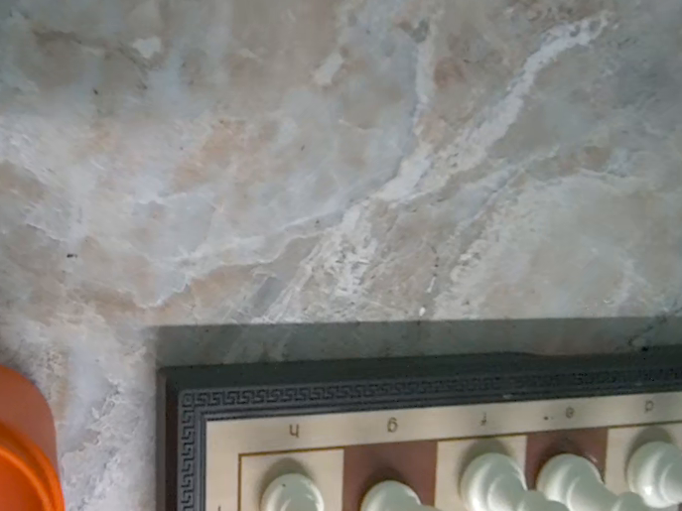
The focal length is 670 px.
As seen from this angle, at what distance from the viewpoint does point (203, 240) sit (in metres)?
0.19

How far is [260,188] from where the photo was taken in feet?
0.65

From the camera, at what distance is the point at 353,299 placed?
0.702ft

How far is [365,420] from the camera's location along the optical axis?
7.88 inches

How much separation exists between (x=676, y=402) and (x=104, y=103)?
0.21 meters

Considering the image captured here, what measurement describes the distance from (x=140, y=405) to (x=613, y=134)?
0.18 m

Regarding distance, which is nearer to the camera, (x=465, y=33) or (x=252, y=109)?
(x=252, y=109)

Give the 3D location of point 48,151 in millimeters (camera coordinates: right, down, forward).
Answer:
(-80, -27, 172)

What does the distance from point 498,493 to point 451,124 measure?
105 millimetres

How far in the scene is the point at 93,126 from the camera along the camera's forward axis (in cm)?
17.7

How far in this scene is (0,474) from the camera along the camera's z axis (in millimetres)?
165

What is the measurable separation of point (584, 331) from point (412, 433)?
0.08 meters

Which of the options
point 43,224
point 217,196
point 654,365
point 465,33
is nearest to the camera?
point 43,224

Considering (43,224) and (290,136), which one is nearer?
(43,224)

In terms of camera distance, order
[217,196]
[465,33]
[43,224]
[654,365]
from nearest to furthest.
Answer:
1. [43,224]
2. [217,196]
3. [465,33]
4. [654,365]

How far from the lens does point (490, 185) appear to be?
233 mm

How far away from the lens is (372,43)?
21.2 centimetres

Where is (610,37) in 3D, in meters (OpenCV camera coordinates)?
(0.082, -0.064, 0.248)

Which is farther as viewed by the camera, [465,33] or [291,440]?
[465,33]

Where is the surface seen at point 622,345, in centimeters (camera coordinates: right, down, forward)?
(9.3, 3.1, 25.9)

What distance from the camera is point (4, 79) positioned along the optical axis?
0.17 metres

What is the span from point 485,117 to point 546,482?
108 mm

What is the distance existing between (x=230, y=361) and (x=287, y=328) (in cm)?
2.0
